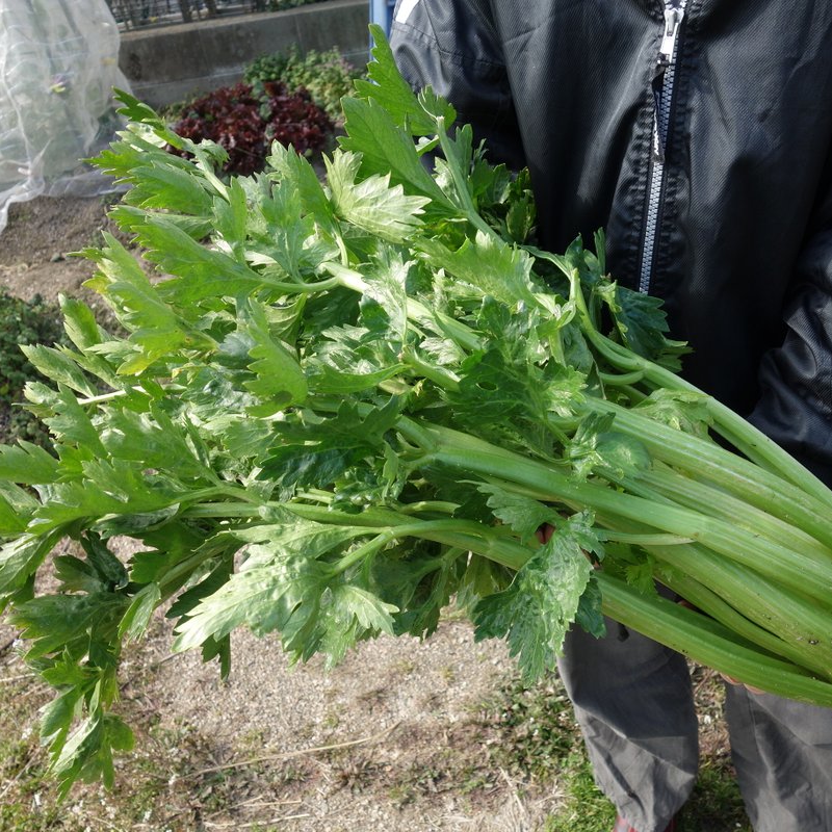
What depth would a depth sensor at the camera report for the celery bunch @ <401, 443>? 0.70 m.
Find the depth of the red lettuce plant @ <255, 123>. 2.26 m.
